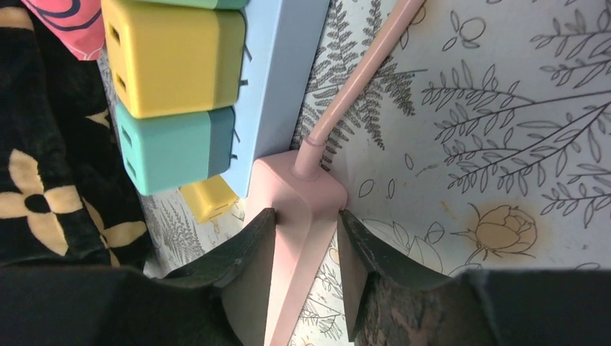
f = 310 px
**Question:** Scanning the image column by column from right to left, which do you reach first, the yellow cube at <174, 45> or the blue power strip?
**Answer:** the blue power strip

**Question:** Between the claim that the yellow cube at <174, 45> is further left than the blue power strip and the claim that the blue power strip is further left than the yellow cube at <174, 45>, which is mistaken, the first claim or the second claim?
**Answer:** the second claim

